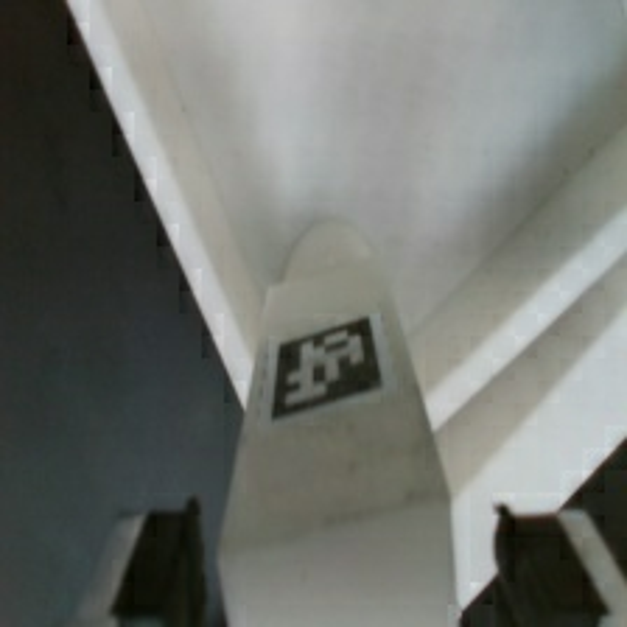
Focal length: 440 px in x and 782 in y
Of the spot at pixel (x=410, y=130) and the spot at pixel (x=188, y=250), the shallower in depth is the spot at pixel (x=188, y=250).
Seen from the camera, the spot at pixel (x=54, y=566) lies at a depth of 167 mm.
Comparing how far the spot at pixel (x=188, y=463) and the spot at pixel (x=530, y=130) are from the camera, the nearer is the spot at pixel (x=530, y=130).
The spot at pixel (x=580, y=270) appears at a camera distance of 116 mm.
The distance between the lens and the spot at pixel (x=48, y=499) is 162 mm.
